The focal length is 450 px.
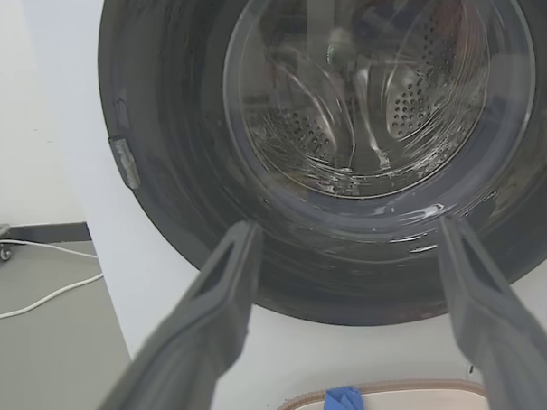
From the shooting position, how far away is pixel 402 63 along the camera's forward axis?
0.438 meters

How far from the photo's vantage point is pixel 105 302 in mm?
986

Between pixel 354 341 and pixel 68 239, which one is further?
pixel 68 239

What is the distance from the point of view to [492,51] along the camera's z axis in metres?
0.402

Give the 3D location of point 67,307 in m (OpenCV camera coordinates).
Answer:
(-0.411, 0.209, 1.001)

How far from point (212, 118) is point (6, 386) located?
2.177 ft

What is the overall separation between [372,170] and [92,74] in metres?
0.288

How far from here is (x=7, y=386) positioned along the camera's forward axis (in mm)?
830

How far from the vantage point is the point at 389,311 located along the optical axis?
19.26 inches

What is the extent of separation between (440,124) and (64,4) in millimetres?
366

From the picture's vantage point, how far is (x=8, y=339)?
36.93 inches

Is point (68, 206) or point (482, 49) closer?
point (482, 49)

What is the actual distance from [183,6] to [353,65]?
6.52 inches

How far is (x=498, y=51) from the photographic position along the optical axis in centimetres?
39.8

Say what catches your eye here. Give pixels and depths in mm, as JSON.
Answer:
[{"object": "door", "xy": [173, 115], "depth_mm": 425}]

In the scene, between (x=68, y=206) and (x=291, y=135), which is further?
(x=68, y=206)

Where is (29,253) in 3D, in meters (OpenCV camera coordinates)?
(-0.582, 0.117, 1.211)

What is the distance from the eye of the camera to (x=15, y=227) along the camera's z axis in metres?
1.217
